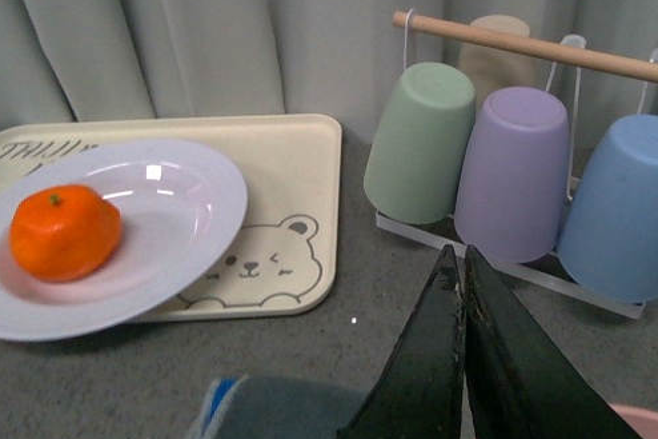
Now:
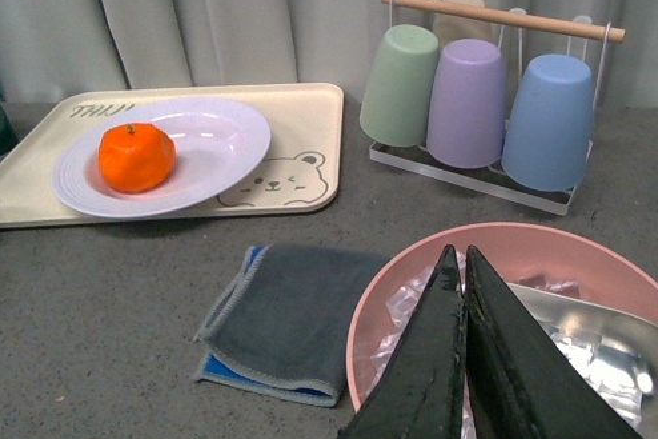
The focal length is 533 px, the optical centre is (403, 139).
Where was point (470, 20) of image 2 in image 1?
[515, 54]
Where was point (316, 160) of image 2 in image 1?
[307, 229]
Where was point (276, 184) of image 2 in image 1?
[254, 267]
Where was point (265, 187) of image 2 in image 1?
[239, 271]
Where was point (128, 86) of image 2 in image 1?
[73, 115]
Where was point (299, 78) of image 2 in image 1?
[286, 107]
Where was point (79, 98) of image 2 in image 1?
[10, 133]
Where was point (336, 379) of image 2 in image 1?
out of view
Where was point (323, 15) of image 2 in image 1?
[316, 33]
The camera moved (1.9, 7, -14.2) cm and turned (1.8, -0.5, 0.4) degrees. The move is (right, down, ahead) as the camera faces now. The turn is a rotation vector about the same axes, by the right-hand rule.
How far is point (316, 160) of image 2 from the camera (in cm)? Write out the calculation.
Match in image 1: (307, 229)
Lens distortion: small
Without the rotation = (307, 229) rotated by (-1.8, 0.5, -0.4) degrees = (312, 247)
Disparity in y = 247 - 160 = 87 px
Pixels from centre = 247 - 139 = 108 px
Depth = (focal length * move down - pixels from centre * move ahead) / disparity = (533 * 7 - 108 * (-14.2)) / 87 = (3731 - (-1533.6)) / 87 = 5264.6 / 87 = 60.5 cm
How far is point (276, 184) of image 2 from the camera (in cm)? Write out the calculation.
Match in image 1: (254, 267)
Lens distortion: small
Without the rotation = (254, 267) rotated by (-1.8, 0.5, -0.4) degrees = (259, 286)
Disparity in y = 286 - 184 = 102 px
Pixels from centre = 286 - 139 = 147 px
Depth = (focal length * move down - pixels from centre * move ahead) / disparity = (533 * 7 - 147 * (-14.2)) / 102 = (3731 - (-2087.4)) / 102 = 5818.4 / 102 = 57.0 cm
